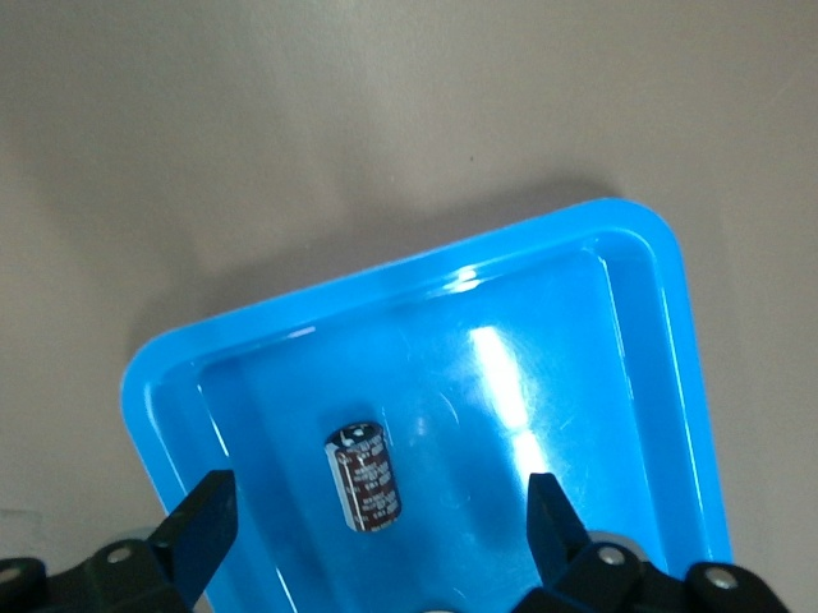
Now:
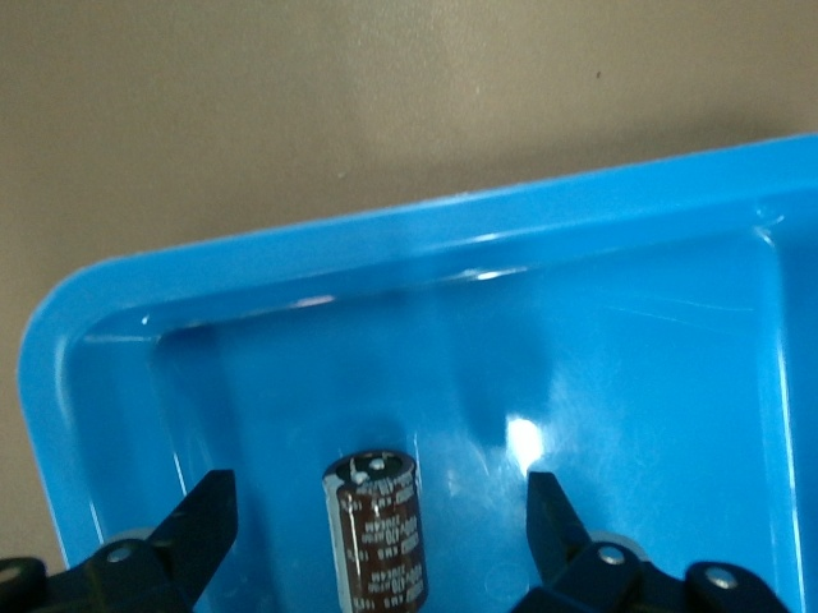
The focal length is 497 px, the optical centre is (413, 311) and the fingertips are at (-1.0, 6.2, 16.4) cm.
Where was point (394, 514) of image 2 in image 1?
[372, 461]
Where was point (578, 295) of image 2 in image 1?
[483, 304]
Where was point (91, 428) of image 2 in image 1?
[171, 434]
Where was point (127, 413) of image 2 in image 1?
[189, 421]
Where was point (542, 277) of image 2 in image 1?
[458, 296]
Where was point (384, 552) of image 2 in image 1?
[369, 485]
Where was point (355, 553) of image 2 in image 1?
[351, 488]
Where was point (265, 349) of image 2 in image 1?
[273, 366]
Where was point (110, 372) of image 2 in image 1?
[175, 398]
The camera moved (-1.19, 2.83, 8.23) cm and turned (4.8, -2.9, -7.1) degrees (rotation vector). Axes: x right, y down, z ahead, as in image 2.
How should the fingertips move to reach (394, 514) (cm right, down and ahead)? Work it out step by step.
In image 1: (372, 461)
Lens distortion: small
With the camera's turn undone = (372, 461) rotated by (-4.8, 2.9, 7.1) degrees = (375, 502)
Parallax in x = 375 − 394 = -19 px
Pixels from centre = 375 − 413 = -38 px
Depth = (focal length × move right − pixels from centre × move ahead) / parallax = (497 × (-1.19) − (-38) × 8.23) / (-19) = (-591.43 − (-312.74)) / (-19) = -278.69 / (-19) = 14.7 cm
Right of the camera = (x − centre x) × depth / focal length = (394 − 413) × 14.7 / 497 = -0.6 cm
Down from the camera = (y − centre y) × depth / focal length = (514 − 311) × 14.7 / 497 = 6.0 cm
From the fingertips = (right, down, depth) − fingertips = (-0.6, 6.0, 14.7) − (-1.0, 6.2, 16.4) = (0.4, -0.2, -1.7) cm
Between the fingers? yes
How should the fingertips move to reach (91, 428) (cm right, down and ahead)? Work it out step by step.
In image 1: (171, 434)
Lens distortion: small
With the camera's turn undone = (171, 434) rotated by (-4.8, 2.9, 7.1) degrees = (181, 446)
Parallax in x = 181 − 91 = 90 px
Pixels from centre = 181 − 413 = -232 px
Depth = (focal length × move right − pixels from centre × move ahead) / parallax = (497 × (-1.19) − (-232) × 8.23) / 90 = (-591.43 − (-1909.36)) / 90 = 1317.93 / 90 = 14.6 cm
Right of the camera = (x − centre x) × depth / focal length = (91 − 413) × 14.6 / 497 = -9.5 cm
Down from the camera = (y − centre y) × depth / focal length = (428 − 311) × 14.6 / 497 = 3.4 cm
From the fingertips = (right, down, depth) − fingertips = (-9.5, 3.4, 14.6) − (-1.0, 6.2, 16.4) = (-8.5, -2.8, -1.8) cm
Between the fingers? no
